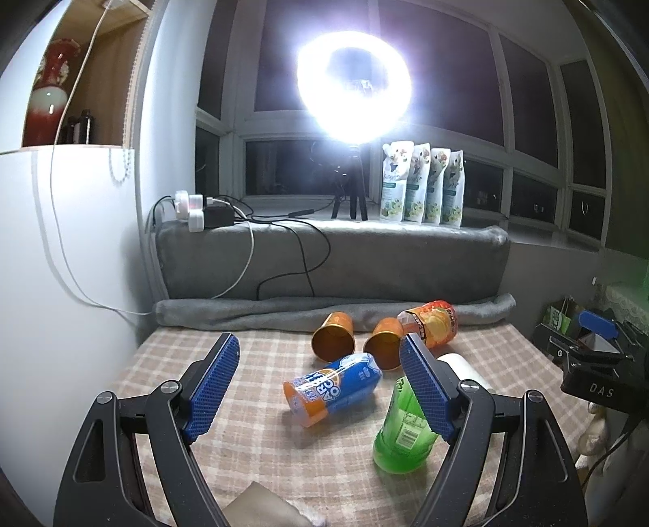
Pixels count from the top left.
Prompt: Give me the depth of the spot at pixel (215, 186). Roughly is fine.
Response: Approximately 1.07 meters.

Prompt: Could you check if the blue-and-orange cup at (333, 389) is closer to the camera than 0.22 meters? Answer yes or no.
Response: No.

Prompt: For this image, is the spot at pixel (443, 86) less than 2 meters away from the camera? Answer yes or no.
Response: Yes.

Prompt: Can you tell how far the spot at pixel (259, 410) is from the camera? Roughly is fine.
Response: Approximately 0.29 meters.

Prompt: Distance between the blue-and-orange cup at (333, 389) and the spot at pixel (215, 186) please
Roughly is fine.
Response: Approximately 1.09 meters.

Prompt: The spot at pixel (466, 233) or the spot at pixel (378, 478), which one's closer?
Response: The spot at pixel (378, 478).

Prompt: What is the depth value of the spot at pixel (415, 292)? Roughly is fine.
Response: Approximately 0.52 meters.

